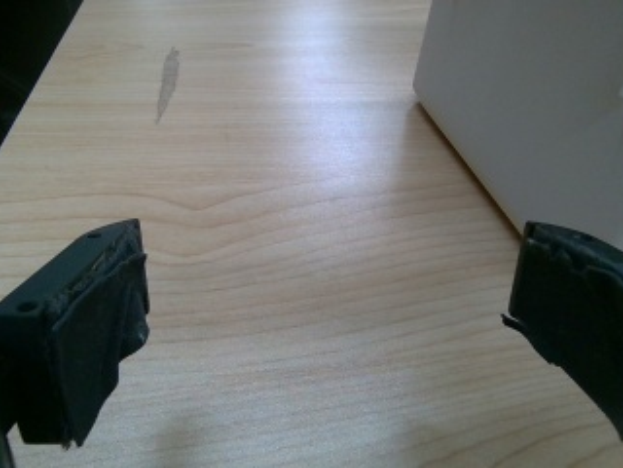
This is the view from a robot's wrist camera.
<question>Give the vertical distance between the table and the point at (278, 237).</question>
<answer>0.0 cm</answer>
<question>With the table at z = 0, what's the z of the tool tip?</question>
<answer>3.3 cm</answer>
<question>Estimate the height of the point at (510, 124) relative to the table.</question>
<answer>3.6 cm</answer>
